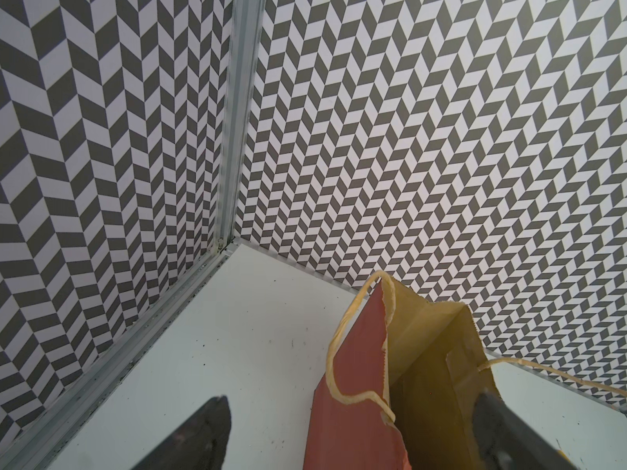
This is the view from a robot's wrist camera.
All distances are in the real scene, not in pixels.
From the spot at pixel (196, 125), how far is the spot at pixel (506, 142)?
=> ~47.5 centimeters
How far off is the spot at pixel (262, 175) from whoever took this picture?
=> ~51.6 centimeters
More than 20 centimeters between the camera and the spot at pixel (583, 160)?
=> yes
